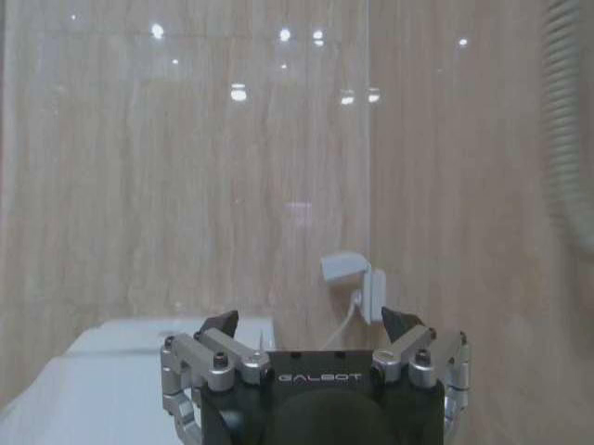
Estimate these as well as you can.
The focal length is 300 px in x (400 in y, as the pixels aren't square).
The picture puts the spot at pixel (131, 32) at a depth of 0.860 m.
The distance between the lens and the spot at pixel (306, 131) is 0.885 m.
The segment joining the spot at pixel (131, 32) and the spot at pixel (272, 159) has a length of 0.490 m.
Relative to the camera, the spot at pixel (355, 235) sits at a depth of 0.876 m.
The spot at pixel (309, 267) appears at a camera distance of 0.862 m.
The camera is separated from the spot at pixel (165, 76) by 0.862 m.
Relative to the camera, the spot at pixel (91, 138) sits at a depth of 0.835 m.
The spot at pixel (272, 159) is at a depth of 0.872 m.
